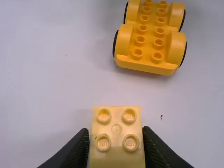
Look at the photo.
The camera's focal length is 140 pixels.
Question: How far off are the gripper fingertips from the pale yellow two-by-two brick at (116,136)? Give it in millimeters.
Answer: Distance is 12 mm.

